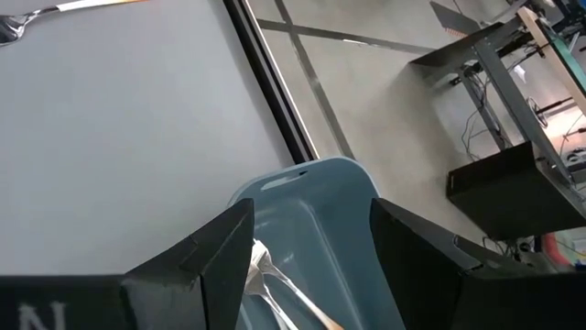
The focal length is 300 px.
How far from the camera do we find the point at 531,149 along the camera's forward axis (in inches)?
68.04

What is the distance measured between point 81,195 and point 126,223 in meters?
0.036

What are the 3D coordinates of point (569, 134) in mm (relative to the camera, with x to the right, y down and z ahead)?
(2801, -277, 2961)

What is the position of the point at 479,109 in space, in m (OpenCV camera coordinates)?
(1.545, -0.430, 2.421)

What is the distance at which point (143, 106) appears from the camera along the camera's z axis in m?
0.258

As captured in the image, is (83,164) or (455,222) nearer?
(83,164)

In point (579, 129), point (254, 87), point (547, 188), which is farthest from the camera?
point (579, 129)

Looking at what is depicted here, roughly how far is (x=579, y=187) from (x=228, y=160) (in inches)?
104.36

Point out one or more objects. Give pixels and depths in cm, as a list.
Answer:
- silver fork (259,259): 24.0 cm
- blue-grey bin (320,196): 28.8 cm

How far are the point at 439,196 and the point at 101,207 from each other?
2.148m

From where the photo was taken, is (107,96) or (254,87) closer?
(107,96)

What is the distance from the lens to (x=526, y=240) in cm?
230.1

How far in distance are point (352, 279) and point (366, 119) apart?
1716 millimetres

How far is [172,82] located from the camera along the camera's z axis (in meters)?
0.284

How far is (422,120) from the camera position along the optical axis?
2302mm

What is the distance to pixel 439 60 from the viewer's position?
2.481 metres

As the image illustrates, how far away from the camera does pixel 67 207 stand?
0.659ft

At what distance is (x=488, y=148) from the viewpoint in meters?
2.497
